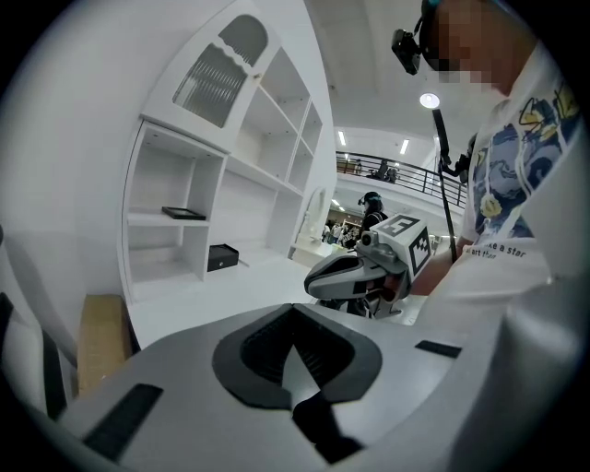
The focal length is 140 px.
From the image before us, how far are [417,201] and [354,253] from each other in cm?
490.7

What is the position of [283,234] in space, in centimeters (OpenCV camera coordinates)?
(-9.2, -0.9, 111.4)

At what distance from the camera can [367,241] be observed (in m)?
0.216

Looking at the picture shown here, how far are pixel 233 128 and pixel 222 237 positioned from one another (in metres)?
0.589

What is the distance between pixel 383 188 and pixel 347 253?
4.666 metres

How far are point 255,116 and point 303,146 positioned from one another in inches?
14.04

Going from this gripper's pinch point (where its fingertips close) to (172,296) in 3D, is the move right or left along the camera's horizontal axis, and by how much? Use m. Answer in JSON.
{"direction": "left", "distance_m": 0.410}

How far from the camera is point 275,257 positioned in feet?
3.377

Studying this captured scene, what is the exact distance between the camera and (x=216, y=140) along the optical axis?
1.120 ft

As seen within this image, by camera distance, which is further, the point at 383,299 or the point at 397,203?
the point at 397,203

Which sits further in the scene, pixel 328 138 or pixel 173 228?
pixel 328 138

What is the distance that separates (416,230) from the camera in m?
0.161

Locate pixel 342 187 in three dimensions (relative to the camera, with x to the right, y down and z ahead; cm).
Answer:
(154.2, -156.3, 424.7)

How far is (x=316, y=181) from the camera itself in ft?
5.646

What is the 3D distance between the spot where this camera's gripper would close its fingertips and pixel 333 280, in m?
0.063

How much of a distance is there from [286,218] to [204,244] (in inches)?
27.73

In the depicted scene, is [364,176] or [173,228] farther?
[364,176]

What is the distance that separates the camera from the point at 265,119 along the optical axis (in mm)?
610

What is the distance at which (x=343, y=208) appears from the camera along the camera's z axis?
498.8cm

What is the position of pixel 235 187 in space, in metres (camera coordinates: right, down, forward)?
(-0.346, -0.281, 0.753)

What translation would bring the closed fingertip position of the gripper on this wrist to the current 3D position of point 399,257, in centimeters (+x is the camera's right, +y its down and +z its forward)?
(14.3, -2.2, 6.2)

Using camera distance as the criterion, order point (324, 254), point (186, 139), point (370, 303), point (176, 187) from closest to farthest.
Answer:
point (370, 303), point (186, 139), point (176, 187), point (324, 254)

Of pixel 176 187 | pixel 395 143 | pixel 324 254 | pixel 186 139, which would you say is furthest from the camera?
pixel 395 143

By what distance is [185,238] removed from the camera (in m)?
0.536

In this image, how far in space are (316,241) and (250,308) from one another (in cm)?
166.6

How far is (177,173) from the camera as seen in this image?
1.467 ft

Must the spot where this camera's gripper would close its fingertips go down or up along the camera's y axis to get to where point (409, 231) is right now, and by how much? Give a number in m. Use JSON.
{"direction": "up", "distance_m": 0.059}
